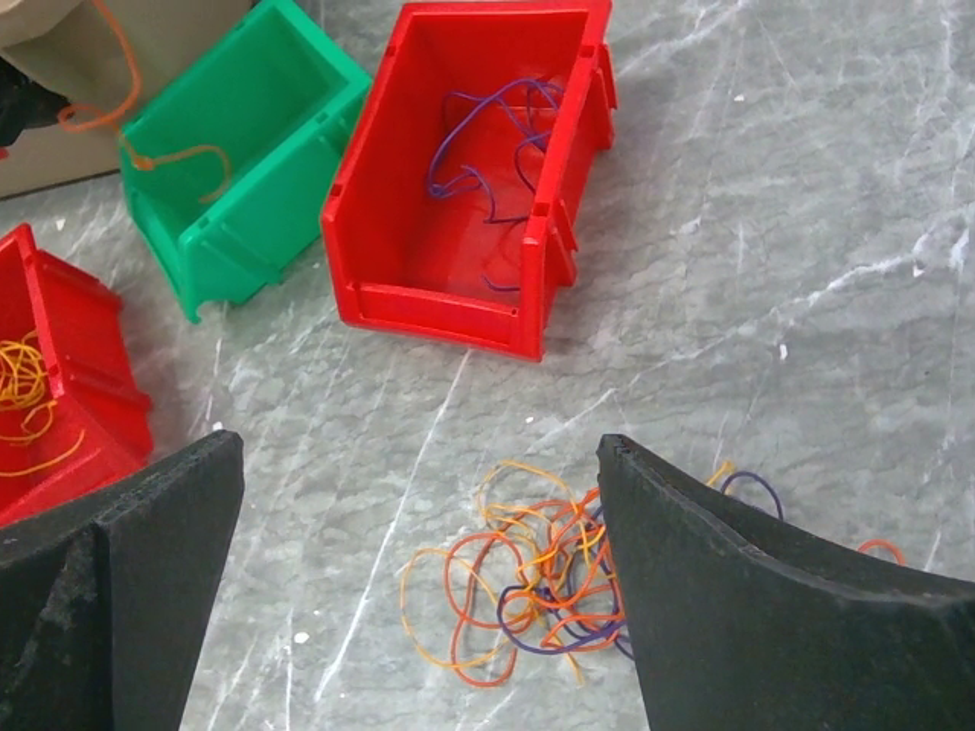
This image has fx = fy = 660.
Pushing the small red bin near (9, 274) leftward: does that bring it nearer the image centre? no
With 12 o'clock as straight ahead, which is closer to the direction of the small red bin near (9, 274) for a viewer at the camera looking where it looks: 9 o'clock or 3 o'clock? 9 o'clock
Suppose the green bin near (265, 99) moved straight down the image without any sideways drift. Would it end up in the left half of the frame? yes
